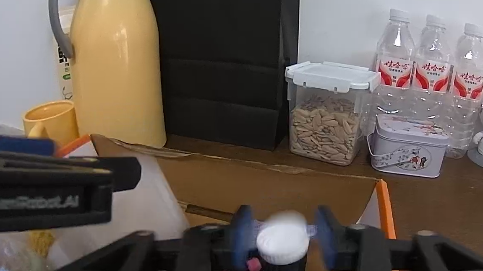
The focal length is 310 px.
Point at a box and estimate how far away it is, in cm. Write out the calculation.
Position in the image: (329, 94)
Opposite edges: (289, 100), (362, 118)
Apparent size = √((362 − 289)² + (118 − 100)²) = 75 px
True size ≈ 10.6 cm
Distance from the camera = focal length × true size / apparent size = 310 × 10.6 / 75 = 43.8 cm
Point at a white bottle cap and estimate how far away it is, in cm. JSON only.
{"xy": [283, 240], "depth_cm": 13.8}
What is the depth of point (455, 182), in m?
0.41
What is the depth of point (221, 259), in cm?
8.5
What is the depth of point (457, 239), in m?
0.30
